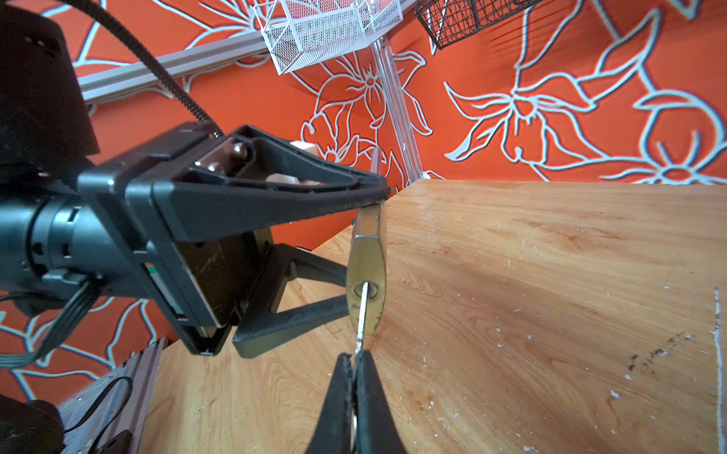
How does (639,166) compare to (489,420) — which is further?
(639,166)

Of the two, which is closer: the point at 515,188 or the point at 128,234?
the point at 128,234

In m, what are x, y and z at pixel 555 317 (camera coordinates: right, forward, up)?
(0.200, 0.253, -0.092)

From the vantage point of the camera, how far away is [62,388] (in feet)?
1.51

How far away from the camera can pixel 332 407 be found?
6.7cm

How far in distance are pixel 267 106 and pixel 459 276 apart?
0.51 meters

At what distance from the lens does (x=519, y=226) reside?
395 mm

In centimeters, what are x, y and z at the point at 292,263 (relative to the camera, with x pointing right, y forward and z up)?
(-4.0, 16.5, -2.7)

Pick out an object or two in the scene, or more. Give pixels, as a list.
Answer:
- key (361, 314)

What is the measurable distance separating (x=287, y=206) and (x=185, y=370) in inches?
17.97

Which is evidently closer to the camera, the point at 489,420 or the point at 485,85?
the point at 489,420

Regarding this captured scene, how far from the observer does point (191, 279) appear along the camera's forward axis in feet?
0.33

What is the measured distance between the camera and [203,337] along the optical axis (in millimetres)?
136

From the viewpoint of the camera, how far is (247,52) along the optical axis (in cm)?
51.6

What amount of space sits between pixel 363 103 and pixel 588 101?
464 millimetres

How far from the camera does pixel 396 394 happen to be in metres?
0.25

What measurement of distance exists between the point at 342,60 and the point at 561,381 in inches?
27.09

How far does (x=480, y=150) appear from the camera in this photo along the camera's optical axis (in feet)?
1.94
